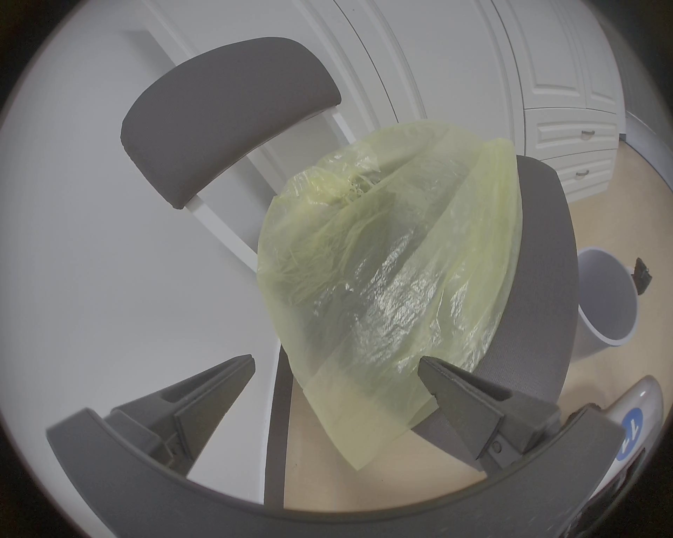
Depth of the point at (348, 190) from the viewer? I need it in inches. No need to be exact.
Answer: approx. 11 in
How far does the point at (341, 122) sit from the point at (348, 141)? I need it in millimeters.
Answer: approx. 47 mm
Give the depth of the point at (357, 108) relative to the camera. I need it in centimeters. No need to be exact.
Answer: approx. 34 cm
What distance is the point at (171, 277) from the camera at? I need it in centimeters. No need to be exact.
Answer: approx. 36 cm
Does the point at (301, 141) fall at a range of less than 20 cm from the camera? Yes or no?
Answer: no
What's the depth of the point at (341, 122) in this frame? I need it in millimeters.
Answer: approx. 332 mm
